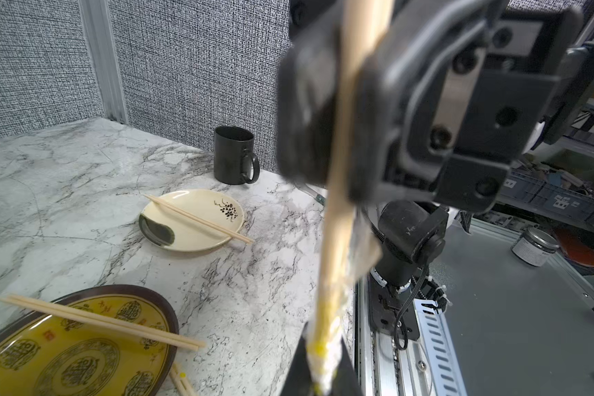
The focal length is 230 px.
Prompt: How far from the tips of my gripper is the packaging located at 330,327?
A. 11 millimetres
B. 75 millimetres
C. 21 millimetres
D. 40 millimetres
Response: D

